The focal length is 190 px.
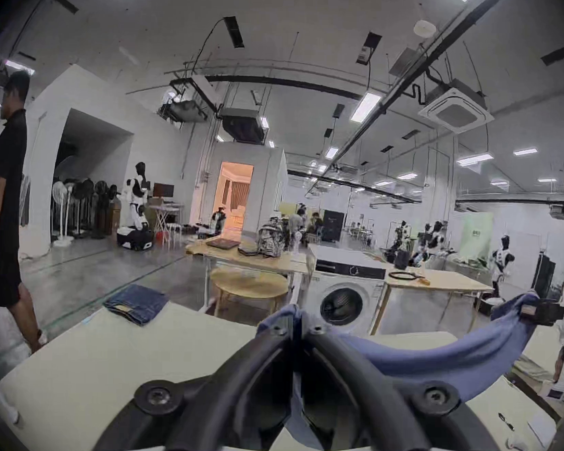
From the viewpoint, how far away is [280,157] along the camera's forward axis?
6.281m

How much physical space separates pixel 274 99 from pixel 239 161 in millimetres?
2983

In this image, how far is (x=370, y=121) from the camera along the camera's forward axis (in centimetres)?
402.5

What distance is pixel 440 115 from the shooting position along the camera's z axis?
2.237 m

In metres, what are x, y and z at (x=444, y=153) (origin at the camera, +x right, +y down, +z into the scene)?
(5.823, -2.701, 5.099)

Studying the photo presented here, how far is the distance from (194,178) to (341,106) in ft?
18.628

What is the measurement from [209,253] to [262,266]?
16.77 inches

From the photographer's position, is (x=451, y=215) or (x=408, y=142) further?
(x=408, y=142)

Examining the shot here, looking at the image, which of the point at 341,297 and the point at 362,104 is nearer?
the point at 341,297

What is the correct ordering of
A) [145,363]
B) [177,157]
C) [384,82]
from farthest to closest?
1. [177,157]
2. [384,82]
3. [145,363]

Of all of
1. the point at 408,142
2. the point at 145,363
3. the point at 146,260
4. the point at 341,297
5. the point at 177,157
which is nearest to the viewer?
the point at 145,363

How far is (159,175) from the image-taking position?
4.791 meters

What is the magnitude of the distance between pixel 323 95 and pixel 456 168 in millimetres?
5563

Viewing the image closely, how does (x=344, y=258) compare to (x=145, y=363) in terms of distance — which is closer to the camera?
(x=145, y=363)

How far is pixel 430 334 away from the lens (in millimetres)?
858

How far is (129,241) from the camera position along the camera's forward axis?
2.781 m

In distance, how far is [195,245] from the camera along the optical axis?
1536mm

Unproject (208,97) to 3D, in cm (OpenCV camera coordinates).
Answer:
(-174.8, -296.5, 370.7)

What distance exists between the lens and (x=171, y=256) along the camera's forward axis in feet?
10.427

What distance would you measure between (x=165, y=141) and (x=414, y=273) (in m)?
6.347

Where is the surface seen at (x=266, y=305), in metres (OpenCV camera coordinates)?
(-0.190, 0.941, 2.173)

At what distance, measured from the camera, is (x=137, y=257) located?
2.681 m

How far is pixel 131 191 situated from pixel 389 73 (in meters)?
6.546
